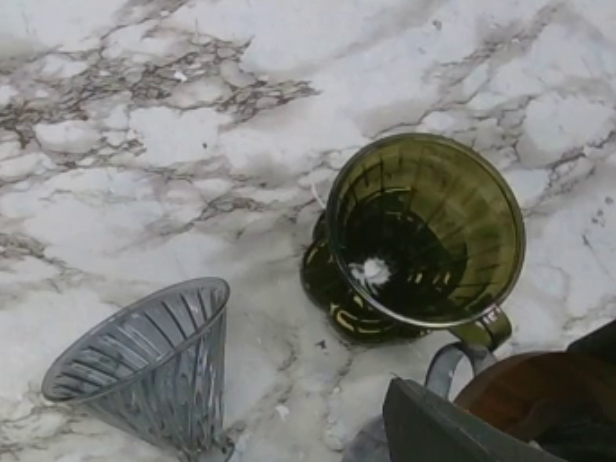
Operator: How much distance separates the camera from the spot at 552,412? In meters, please.
Robot: 0.266
Operator: In the actual world, the spot at 507,281 is how far from the spot at 99,383? In meters, please.
Robot: 0.222
Operator: The spot at 527,389 is how far from the camera? In meters, please.
Robot: 0.265
Operator: Not the pixel distance, the real one: how far is the spot at 498,328 from the spot at 527,389? In meters, please.
Robot: 0.114
Operator: i need the depth for the spot at 99,383
In meters, please.
Robot: 0.370
Operator: How much distance separates the camera from the spot at 140,265? In meters, please.
Robot: 0.416
Operator: How far is the spot at 140,265 away from the spot at 552,412? In meters, please.
Robot: 0.246
Operator: How far does the spot at 140,162 lie from the point of view of this shot? In meters, please.
Robot: 0.438
